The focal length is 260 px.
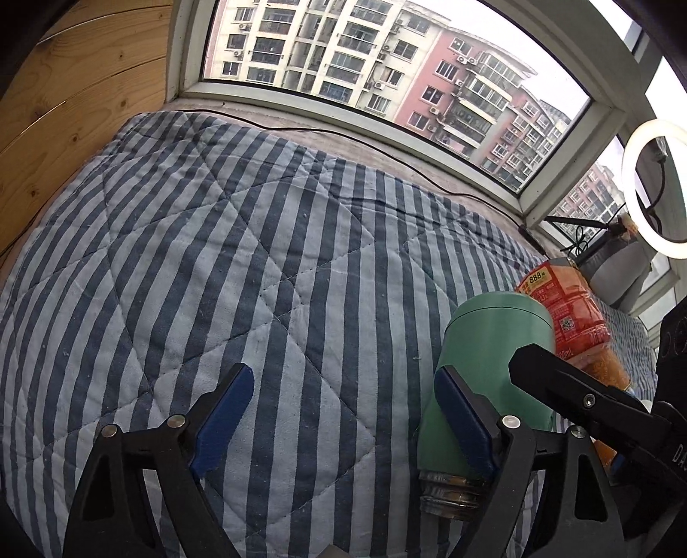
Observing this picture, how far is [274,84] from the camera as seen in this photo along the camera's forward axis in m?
0.324

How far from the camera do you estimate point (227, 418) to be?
0.266 ft

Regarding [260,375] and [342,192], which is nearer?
[260,375]

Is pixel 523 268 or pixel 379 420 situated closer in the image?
pixel 379 420

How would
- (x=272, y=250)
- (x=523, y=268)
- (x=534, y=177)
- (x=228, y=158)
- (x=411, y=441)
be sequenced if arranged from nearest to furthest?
(x=411, y=441)
(x=272, y=250)
(x=228, y=158)
(x=523, y=268)
(x=534, y=177)

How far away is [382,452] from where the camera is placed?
12.3 cm

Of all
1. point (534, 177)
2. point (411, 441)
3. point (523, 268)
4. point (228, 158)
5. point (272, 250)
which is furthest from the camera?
point (534, 177)

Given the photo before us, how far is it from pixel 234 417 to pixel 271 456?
3.5 centimetres

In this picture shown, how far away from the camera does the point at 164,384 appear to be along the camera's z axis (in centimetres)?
10.2

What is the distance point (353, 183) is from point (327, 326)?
148 mm

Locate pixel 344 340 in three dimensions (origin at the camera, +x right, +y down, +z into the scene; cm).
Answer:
(0.0, 2.8, 15.2)

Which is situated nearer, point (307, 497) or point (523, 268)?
point (307, 497)

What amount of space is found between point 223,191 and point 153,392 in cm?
15.1

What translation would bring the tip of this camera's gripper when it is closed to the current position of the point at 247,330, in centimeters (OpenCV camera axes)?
(-5.2, -1.5, 0.4)

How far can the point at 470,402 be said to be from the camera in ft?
0.261

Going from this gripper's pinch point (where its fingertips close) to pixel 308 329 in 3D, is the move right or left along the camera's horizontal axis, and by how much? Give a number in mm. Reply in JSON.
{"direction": "left", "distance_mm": 20}

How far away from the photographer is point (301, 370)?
0.134 m

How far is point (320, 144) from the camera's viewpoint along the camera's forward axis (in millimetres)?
299

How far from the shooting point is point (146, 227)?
0.140 metres

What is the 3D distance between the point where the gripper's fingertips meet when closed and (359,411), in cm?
3.0

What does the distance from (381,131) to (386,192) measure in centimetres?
19.2

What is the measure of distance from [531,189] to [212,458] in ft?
1.930

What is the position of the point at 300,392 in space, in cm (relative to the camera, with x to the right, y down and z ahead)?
(-2.2, 5.1, 12.7)

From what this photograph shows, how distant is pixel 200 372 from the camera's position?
113 millimetres

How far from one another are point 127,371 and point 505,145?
575mm

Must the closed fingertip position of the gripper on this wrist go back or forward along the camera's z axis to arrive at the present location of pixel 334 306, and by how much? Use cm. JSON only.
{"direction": "forward", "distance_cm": 3.1}

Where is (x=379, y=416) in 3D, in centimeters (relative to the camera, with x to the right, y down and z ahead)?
(1.9, 6.9, 13.4)
